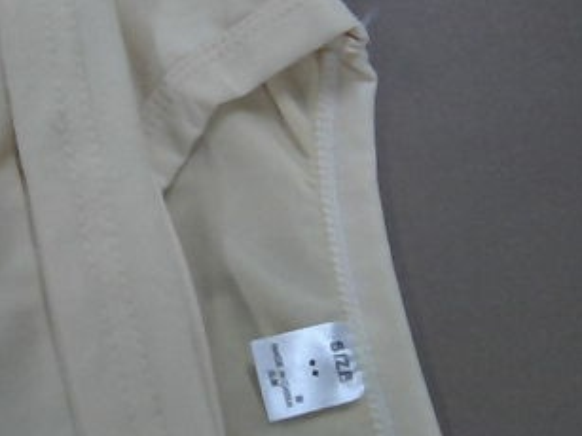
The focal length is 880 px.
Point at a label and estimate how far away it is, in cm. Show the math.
Location: (309, 372)
Endpoints: (260, 381), (356, 359)
Apparent span = √((356 - 260)² + (381 - 359)²) = 98 px
Physical span ≈ 2.5 cm
Distance from the camera = focal length × physical span / apparent span = 880 × 2.5 / 98 = 22.4 cm
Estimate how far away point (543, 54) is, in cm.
24.5
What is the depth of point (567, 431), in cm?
22.3
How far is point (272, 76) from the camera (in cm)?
24.2
